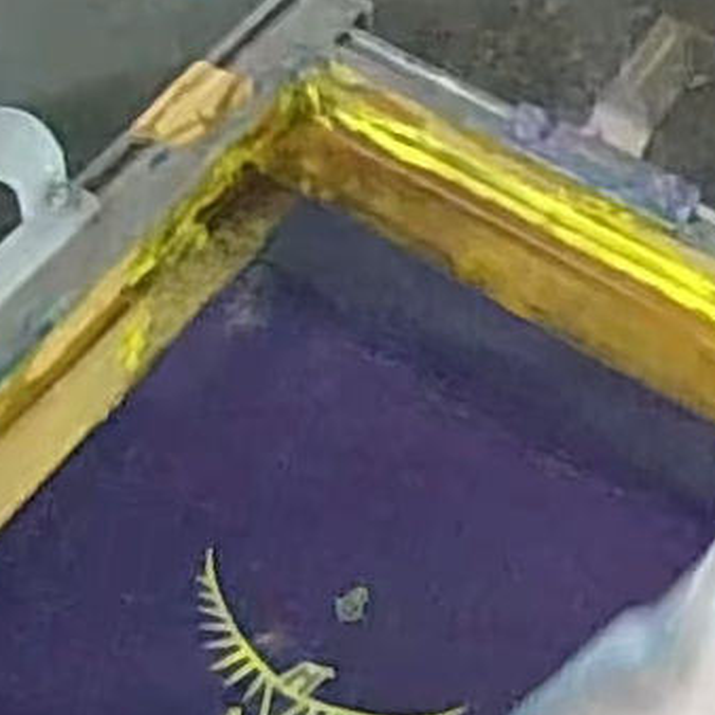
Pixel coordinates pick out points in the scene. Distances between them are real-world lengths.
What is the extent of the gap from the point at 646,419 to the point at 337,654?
152mm

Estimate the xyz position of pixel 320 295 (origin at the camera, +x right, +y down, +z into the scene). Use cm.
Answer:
(-1.4, -2.5, 56.5)

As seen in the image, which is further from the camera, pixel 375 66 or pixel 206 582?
pixel 375 66

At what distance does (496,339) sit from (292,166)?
121 millimetres

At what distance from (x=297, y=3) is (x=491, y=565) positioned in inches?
10.73

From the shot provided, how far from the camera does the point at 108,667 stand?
464 millimetres

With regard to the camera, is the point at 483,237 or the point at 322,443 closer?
the point at 322,443

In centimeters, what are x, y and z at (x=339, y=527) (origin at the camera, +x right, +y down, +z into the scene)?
(-0.6, 6.2, 50.2)

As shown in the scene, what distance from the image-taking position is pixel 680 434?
0.525 m

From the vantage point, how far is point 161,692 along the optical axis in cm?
45.9

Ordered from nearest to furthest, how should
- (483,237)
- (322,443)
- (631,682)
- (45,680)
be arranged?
(631,682) → (45,680) → (322,443) → (483,237)

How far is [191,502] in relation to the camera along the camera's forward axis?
1.649ft

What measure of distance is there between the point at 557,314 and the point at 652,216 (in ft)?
0.177

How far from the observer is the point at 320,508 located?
1.660 feet

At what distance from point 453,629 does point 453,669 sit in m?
0.015

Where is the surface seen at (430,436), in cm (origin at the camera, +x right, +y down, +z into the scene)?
(2.8, 3.0, 52.6)

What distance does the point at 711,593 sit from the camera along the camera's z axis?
14.85 inches

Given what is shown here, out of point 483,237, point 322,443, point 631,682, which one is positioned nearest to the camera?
point 631,682

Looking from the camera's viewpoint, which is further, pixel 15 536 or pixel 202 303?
pixel 202 303

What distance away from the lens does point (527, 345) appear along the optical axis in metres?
0.551

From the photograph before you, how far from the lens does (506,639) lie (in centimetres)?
47.4

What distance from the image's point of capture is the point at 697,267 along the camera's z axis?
1.784ft

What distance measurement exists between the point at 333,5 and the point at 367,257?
122 millimetres
